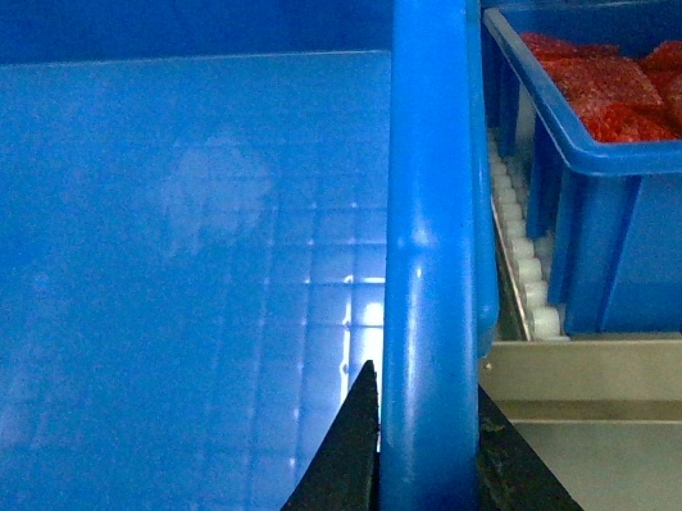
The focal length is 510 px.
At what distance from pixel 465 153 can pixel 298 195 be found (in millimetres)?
194

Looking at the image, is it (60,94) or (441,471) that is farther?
(60,94)

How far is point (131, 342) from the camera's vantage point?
26.1cm

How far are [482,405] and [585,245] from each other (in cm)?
33.0

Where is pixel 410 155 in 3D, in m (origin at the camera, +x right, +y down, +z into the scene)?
(0.014, -0.020, 0.100)

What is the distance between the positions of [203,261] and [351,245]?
79 millimetres

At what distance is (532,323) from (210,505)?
1.050ft

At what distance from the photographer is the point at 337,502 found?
0.067 metres

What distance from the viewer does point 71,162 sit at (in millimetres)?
315

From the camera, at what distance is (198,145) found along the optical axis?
30.5 cm

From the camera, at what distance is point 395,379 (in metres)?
0.082

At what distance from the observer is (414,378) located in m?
0.081

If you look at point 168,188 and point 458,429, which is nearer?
point 458,429

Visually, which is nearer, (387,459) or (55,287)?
(387,459)

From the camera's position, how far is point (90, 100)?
0.331m

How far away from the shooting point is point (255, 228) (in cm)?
28.1

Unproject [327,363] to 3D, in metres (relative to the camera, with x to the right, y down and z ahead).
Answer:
(-0.006, 0.051, 0.246)

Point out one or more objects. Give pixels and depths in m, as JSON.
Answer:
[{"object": "metal rail", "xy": [621, 372], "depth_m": 0.400}]
